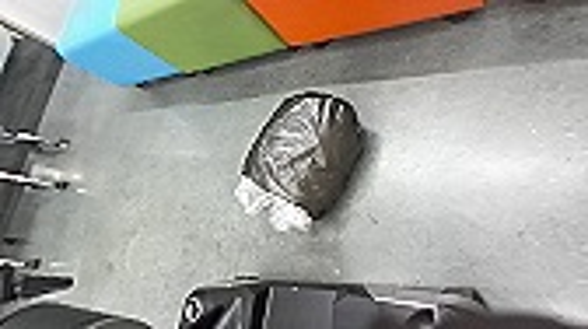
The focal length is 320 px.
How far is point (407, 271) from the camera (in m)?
0.787
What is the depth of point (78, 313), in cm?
34.7
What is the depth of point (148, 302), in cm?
127.8
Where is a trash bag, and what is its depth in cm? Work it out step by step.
Position in the image: (306, 152)
Edge pixels: (271, 221), (332, 99)
Size in the image = sqrt((332 - 271)^2 + (221 - 99)^2) = 136 px
Actual size: about 37.0 cm
Distance = focal length * actual size / size in the image = 320 * 37.0 / 136 = 87.1 cm
